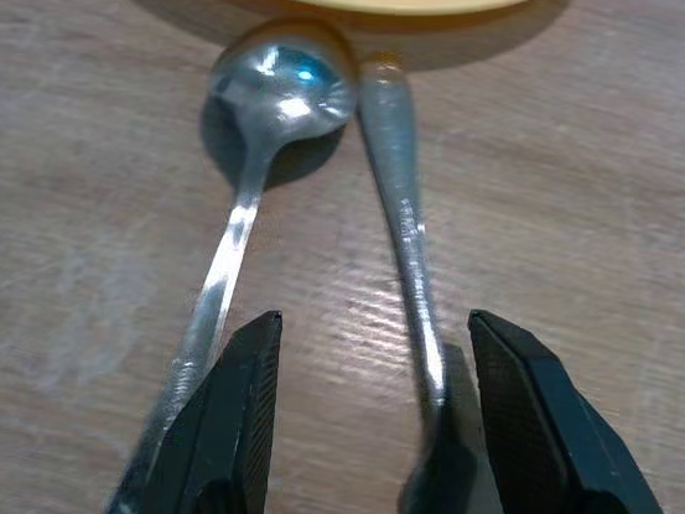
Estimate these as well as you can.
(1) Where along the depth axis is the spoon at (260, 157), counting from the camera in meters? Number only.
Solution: 0.125
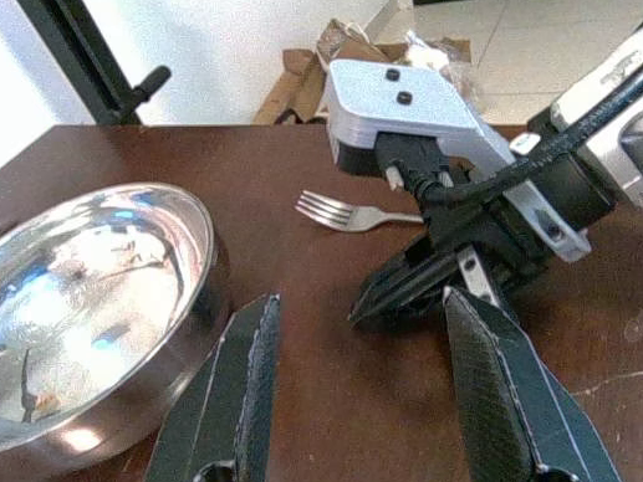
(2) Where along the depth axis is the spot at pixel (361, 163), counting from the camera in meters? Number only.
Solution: 0.186
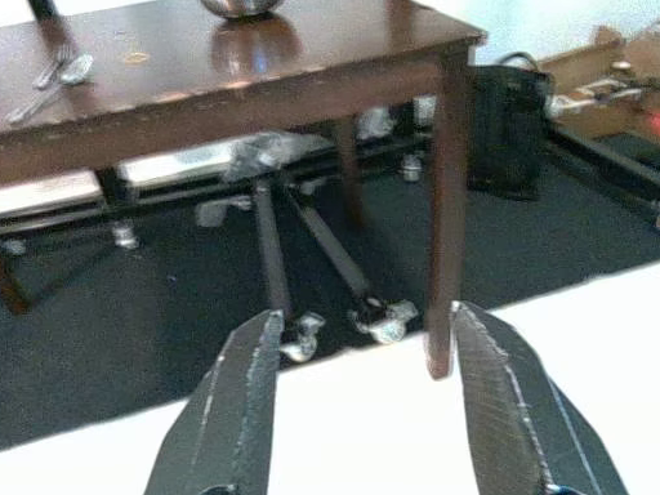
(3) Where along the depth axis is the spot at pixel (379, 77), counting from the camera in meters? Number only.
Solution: 0.611
